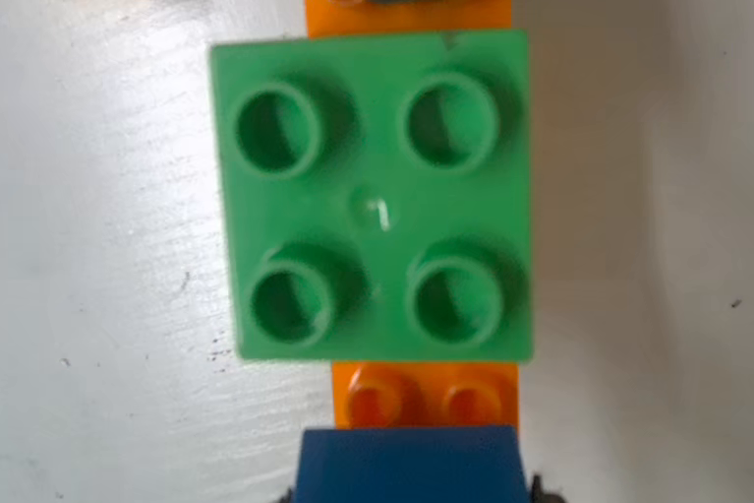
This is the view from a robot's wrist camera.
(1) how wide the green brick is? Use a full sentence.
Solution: Edge to edge, the green brick spans 38 mm.
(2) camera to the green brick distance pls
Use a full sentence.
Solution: From the lens, the green brick is about 80 mm away.
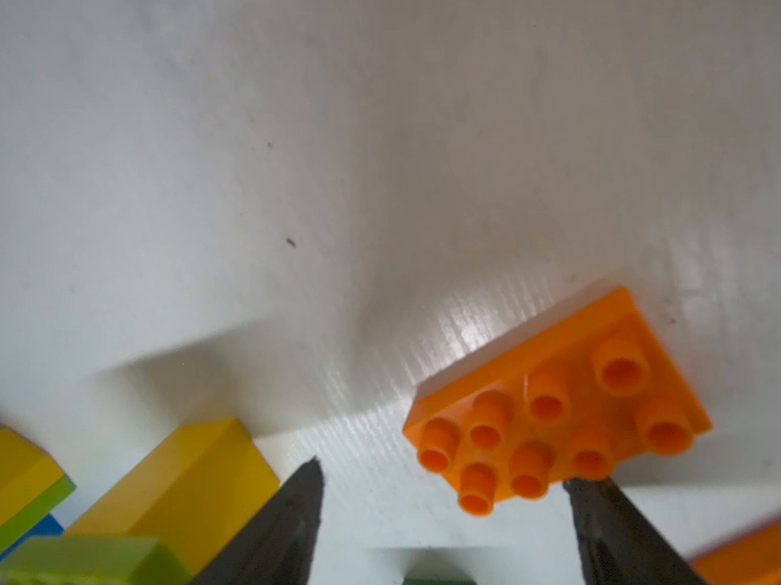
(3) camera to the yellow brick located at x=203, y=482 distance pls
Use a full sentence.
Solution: From the lens, the yellow brick located at x=203, y=482 is about 107 mm away.
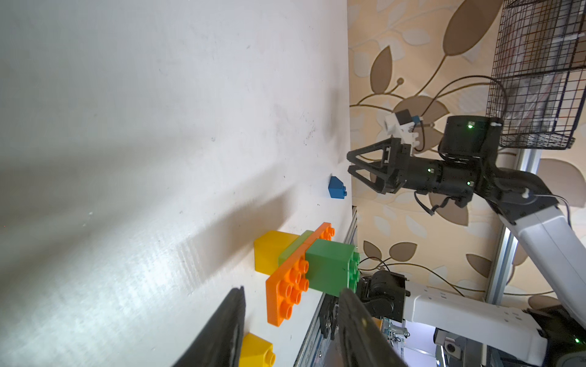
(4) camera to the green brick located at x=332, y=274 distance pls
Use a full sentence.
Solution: From the lens, the green brick located at x=332, y=274 is about 167 mm away.
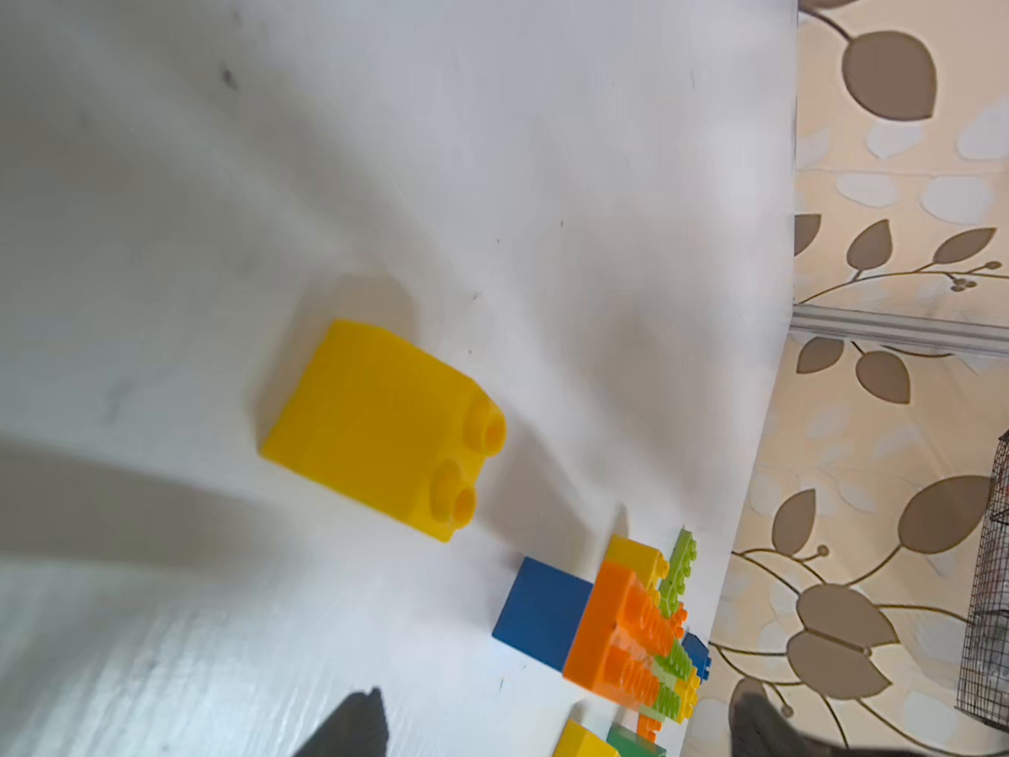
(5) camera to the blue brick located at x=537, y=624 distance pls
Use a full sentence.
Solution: From the lens, the blue brick located at x=537, y=624 is about 193 mm away.
